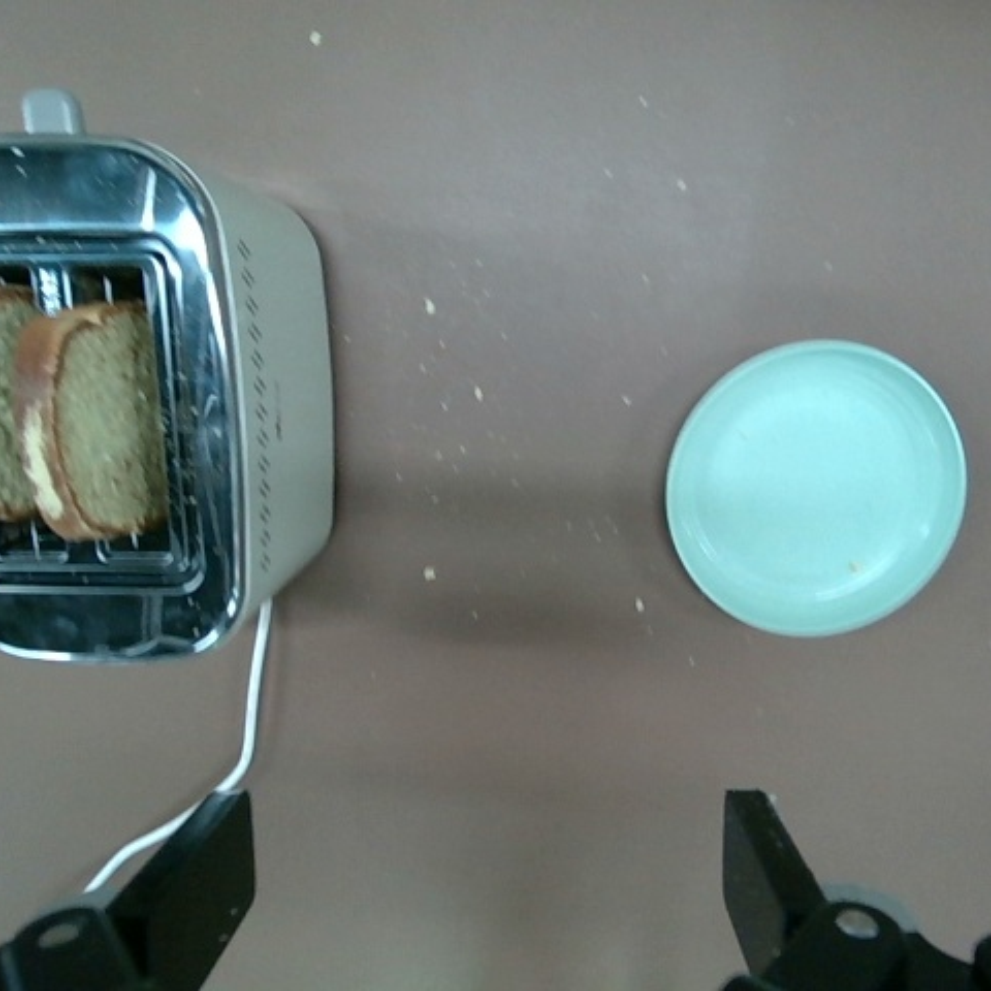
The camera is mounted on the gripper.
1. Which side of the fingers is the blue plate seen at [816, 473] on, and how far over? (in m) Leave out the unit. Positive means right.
+0.196
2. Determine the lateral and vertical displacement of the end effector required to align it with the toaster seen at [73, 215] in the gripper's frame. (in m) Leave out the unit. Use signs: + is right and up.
[-0.195, +0.172]
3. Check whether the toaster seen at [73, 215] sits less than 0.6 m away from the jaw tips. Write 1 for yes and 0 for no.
1
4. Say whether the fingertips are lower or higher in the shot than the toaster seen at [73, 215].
lower
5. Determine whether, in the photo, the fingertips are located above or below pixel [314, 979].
above
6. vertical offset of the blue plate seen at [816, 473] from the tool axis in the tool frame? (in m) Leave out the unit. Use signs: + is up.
+0.050
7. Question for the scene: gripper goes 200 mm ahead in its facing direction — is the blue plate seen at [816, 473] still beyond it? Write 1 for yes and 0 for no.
1
